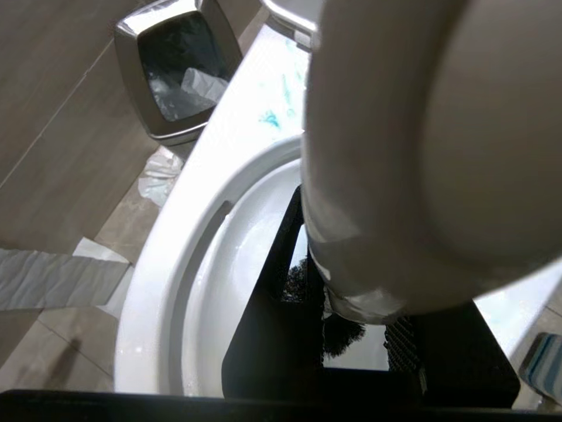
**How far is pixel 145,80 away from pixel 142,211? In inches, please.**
~15.1 inches

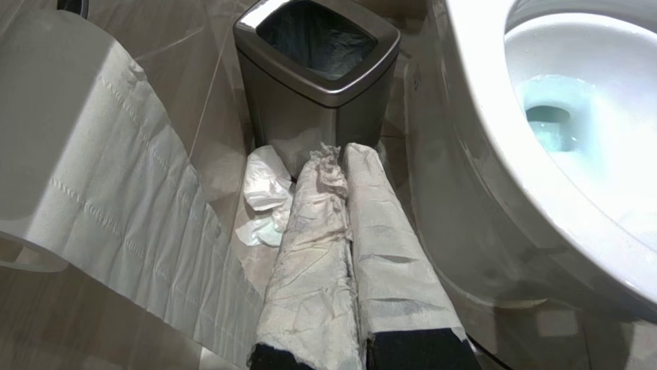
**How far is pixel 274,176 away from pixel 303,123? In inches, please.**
~7.7 inches

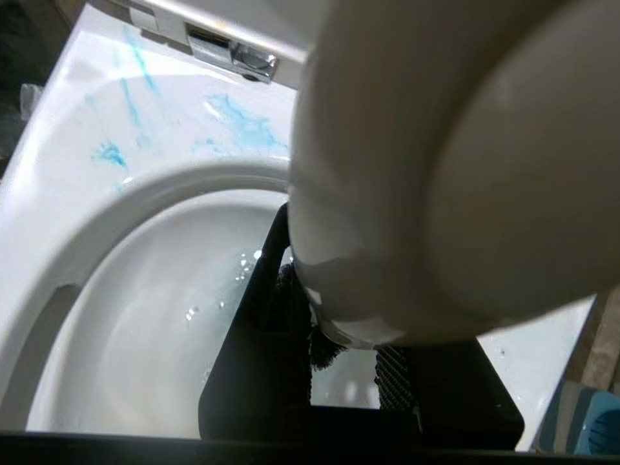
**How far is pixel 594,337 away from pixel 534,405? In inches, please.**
~18.9 inches

